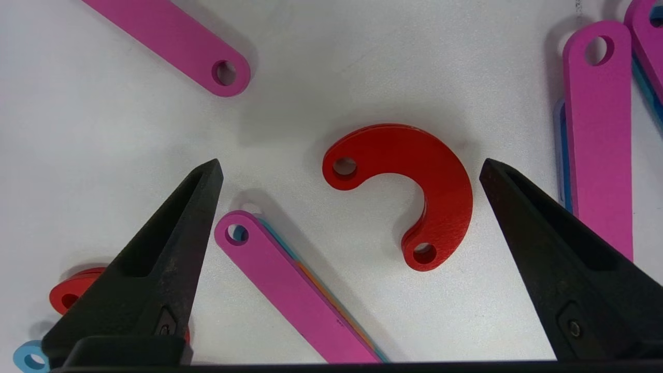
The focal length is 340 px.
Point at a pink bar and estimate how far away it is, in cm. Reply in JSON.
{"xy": [597, 83], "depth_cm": 11.4}
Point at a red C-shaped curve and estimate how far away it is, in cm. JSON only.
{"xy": [387, 148], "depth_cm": 13.0}
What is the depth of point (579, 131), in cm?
11.9
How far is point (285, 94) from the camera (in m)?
0.130
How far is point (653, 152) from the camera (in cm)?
13.2
